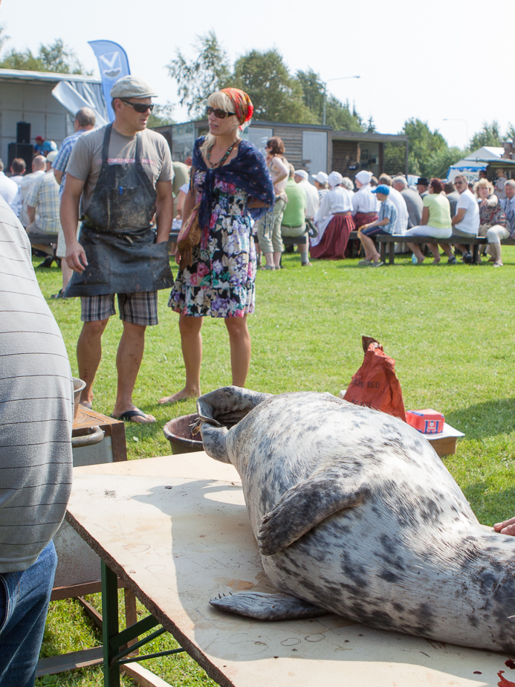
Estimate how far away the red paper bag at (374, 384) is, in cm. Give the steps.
Edges: (373, 337), (352, 402)
Actual size ≈ 24.7 cm
Size in the image = √((373 − 352)² + (402 − 337)²) = 68 px
Focal length ≈ 890 px
Depth = focal length × actual size ÷ size in the image = 890 × 24.7 ÷ 68 = 323.3 cm
